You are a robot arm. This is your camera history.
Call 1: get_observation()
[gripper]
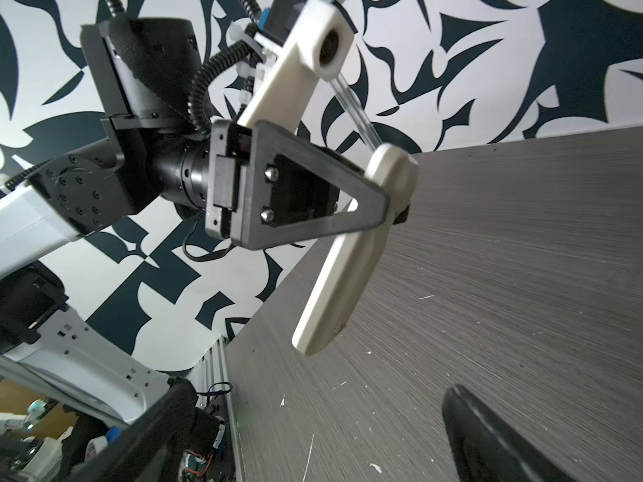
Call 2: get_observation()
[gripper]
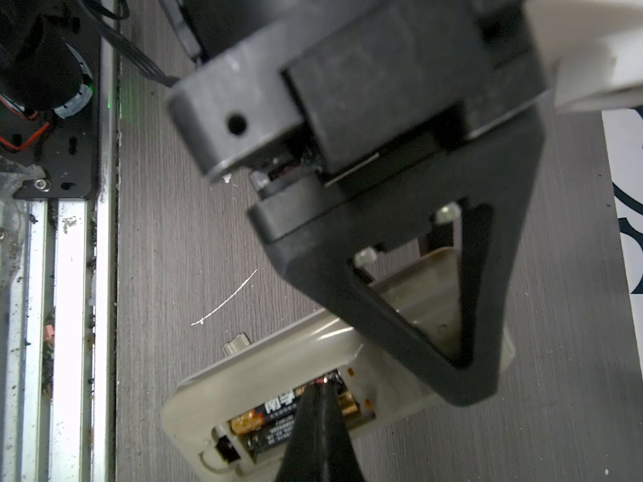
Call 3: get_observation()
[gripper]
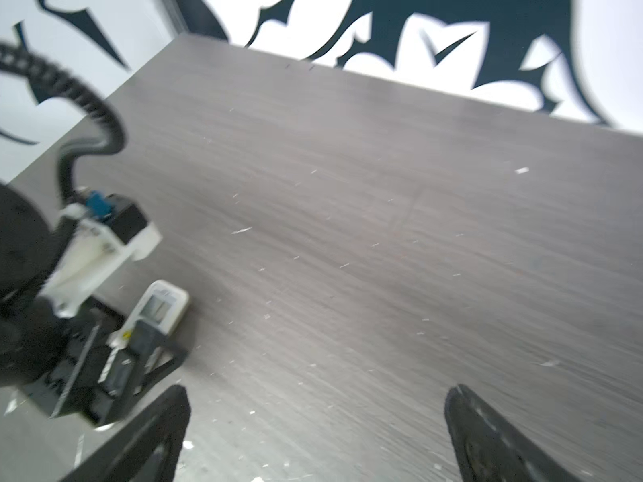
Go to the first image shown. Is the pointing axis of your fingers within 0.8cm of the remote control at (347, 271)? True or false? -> False.
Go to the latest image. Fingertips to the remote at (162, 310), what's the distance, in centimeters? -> 24.9
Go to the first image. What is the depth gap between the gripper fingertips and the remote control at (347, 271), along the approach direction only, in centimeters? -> 7.0
